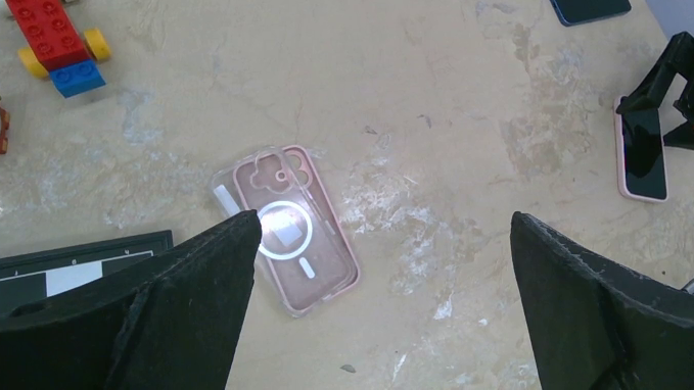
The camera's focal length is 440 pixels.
- Fingertips: closer than 13 centimetres to the pink case located at 307,259? Answer in JSON.
- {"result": false}
